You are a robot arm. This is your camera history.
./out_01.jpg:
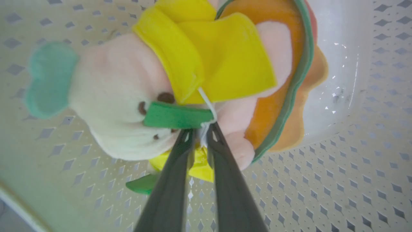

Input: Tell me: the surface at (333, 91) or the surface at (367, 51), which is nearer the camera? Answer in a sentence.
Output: The closer one is the surface at (367, 51).
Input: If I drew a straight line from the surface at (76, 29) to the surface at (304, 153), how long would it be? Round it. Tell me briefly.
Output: Best guess: 26 centimeters.
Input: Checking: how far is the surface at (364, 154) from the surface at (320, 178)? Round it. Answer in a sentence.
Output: It comes to 5 centimeters.
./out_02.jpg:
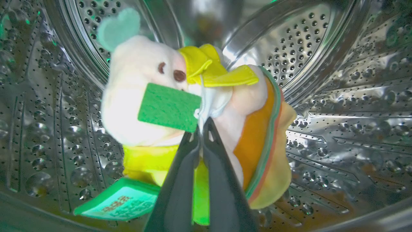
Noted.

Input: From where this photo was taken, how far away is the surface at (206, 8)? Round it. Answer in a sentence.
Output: Its depth is about 27 centimeters.
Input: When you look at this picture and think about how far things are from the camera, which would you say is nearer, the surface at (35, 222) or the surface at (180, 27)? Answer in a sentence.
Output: The surface at (35, 222) is the nearer one.
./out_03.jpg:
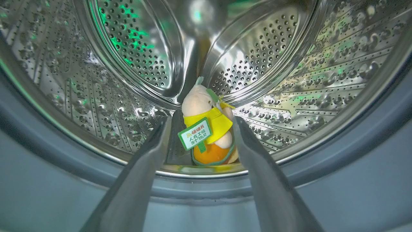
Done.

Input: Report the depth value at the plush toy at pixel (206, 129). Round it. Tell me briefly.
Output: Estimated at 24 centimeters.
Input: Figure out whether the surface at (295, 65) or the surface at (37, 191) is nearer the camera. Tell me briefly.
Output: the surface at (37, 191)
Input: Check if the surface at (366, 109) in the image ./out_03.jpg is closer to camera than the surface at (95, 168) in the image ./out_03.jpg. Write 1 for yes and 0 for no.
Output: 1
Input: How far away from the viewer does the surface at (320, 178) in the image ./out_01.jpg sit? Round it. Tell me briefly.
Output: About 16 centimeters from the camera.
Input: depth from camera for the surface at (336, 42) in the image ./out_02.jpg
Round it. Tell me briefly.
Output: Close to 29 centimeters.
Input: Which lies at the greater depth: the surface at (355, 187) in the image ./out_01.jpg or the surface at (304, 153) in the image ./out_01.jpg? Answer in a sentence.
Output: That would be the surface at (304, 153) in the image ./out_01.jpg.
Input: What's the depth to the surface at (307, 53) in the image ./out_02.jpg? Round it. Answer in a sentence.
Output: I'd say 31 centimeters.
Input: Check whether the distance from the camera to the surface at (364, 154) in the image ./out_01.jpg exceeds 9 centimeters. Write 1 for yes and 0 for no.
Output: 1
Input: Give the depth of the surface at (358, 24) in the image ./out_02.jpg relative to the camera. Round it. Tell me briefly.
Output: Close to 26 centimeters.
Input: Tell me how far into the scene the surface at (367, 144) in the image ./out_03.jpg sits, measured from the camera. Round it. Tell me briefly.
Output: Estimated at 12 centimeters.
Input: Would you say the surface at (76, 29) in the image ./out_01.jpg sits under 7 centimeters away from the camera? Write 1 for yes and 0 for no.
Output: 0
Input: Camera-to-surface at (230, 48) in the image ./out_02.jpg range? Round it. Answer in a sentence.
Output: The camera is 32 centimeters from the surface at (230, 48) in the image ./out_02.jpg.
